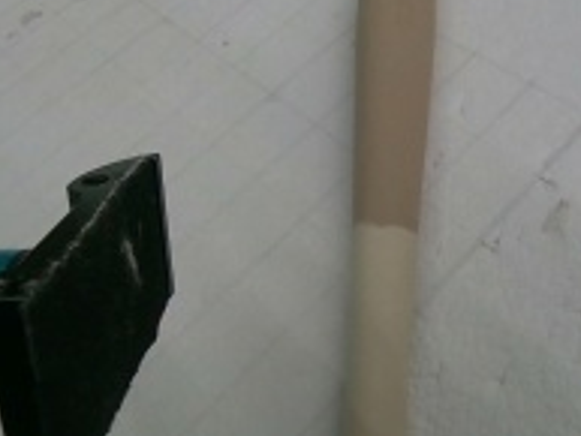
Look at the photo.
[INFO] pixel x=106, y=130 depth estimate (centimeters): 20.6
[INFO] pixel x=64, y=275 depth (centimeters): 7.2
[INFO] distance pixel x=281, y=419 to pixel x=79, y=37 (centimeters): 15.6
[INFO] closest to lens, pixel x=281, y=419 or pixel x=194, y=58: pixel x=281, y=419
[INFO] nearer item, pixel x=79, y=37 vs pixel x=7, y=269: pixel x=7, y=269
[INFO] pixel x=567, y=160 camera range (centimeters): 16.2
